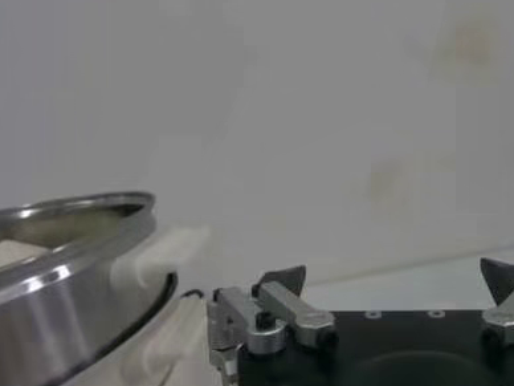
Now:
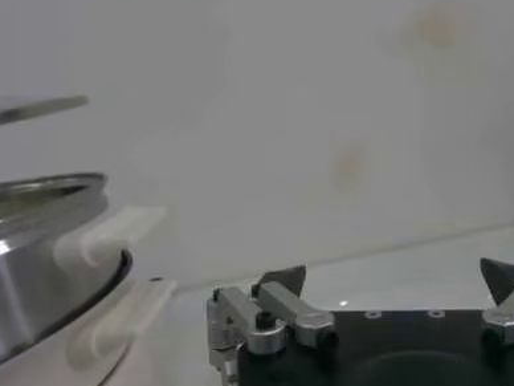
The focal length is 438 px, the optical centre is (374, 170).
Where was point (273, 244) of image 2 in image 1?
[307, 259]
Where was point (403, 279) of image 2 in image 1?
[436, 297]
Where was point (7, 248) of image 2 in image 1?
[68, 272]
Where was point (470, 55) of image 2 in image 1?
[505, 71]
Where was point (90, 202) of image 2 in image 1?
[142, 225]
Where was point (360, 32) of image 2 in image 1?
[395, 50]
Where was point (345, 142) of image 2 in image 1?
[378, 158]
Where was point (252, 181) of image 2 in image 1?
[287, 196]
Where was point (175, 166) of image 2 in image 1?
[214, 182]
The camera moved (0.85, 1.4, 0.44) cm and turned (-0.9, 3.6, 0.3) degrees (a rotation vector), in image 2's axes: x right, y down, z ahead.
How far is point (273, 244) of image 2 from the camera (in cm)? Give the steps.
Match in image 1: (307, 259)
Lens distortion: small
Corrected for the turn = (307, 259) rotated by (0.9, -3.6, -0.3) degrees = (279, 253)
Parallax in y = 253 - 244 = 9 px, too small to triangulate
Depth by eye ≈ 65.7 cm
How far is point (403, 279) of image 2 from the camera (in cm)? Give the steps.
Match in image 1: (436, 297)
Lens distortion: small
Corrected for the turn = (436, 297) rotated by (0.9, -3.6, -0.3) degrees = (409, 288)
Parallax in y = 288 - 279 = 9 px, too small to triangulate
Depth by eye ≈ 58.0 cm
